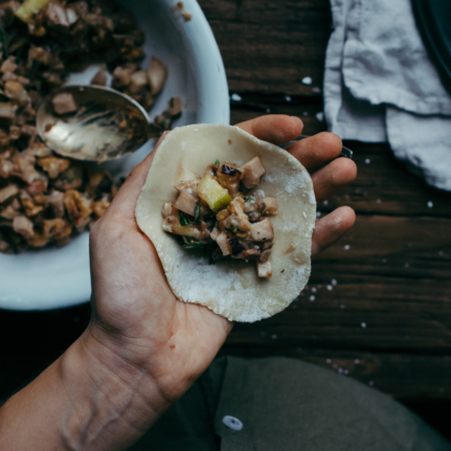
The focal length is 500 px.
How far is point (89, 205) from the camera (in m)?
0.277
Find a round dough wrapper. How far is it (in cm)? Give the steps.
Pixel: (232, 275)
Endpoints: (186, 127), (272, 315)
Apparent size = √((272 - 186)² + (315 - 127)²) = 207 px
Actual size ≈ 10.1 cm
Depth = focal length × actual size / apparent size = 500 × 10.1 / 207 = 24.4 cm
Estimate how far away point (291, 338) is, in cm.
32.6
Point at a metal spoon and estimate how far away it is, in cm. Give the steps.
Pixel: (93, 123)
Endpoints: (37, 121), (149, 127)
Apparent size = √((149 - 37)² + (127 - 121)²) = 112 px
Actual size ≈ 6.1 cm
Depth = focal length × actual size / apparent size = 500 × 6.1 / 112 = 27.2 cm
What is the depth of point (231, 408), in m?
0.288
